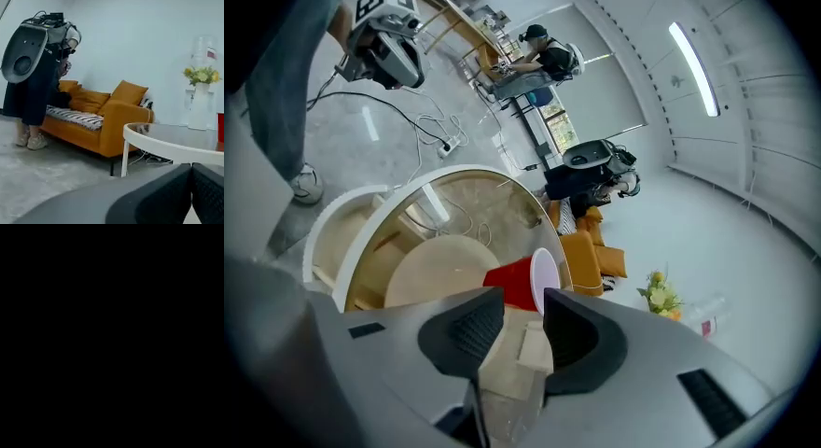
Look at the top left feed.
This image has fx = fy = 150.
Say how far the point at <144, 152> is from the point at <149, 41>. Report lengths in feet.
4.3ft.
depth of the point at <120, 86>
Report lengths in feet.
5.8ft.
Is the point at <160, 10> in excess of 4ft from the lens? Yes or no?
Yes.
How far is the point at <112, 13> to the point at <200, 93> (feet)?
7.2ft.
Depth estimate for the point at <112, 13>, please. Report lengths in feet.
7.2ft.
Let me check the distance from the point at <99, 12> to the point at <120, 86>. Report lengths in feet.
5.1ft.
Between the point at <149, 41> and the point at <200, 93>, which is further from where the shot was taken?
The point at <149, 41>.
